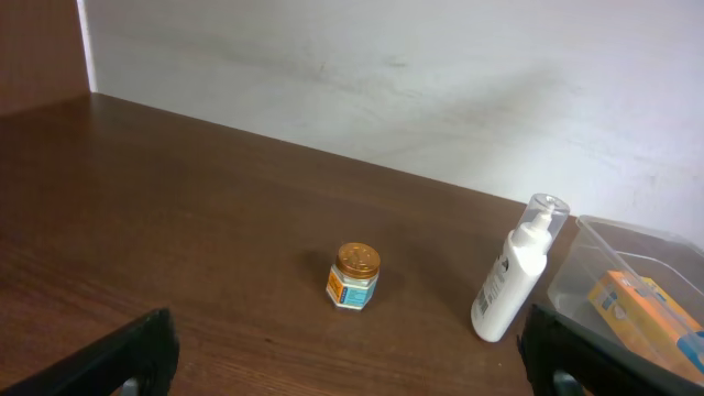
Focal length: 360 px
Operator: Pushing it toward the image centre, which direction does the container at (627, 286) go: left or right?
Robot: left
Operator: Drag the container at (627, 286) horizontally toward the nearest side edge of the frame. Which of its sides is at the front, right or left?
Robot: right
